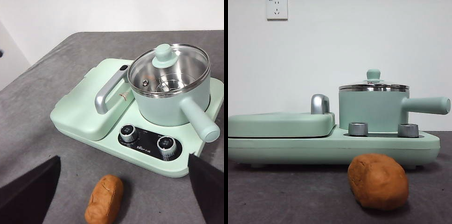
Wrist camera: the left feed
Is the steamer at (172, 95) located on the left relative to the gripper in this image? (Y/N)
N

How far forward of the tool tip is the potato at (105, 198), along the tool axis?
I'd say 0.182 m.

From the tips of the fingers, how far forward along the approach axis is the steamer at (172, 95)?
About 0.244 m.

From the gripper's perspective, how far above or below its aim is the potato at (105, 198)?
About 0.202 m down.

Should the jaws be shifted right to match up with the potato at (105, 198)? (Y/N)
N

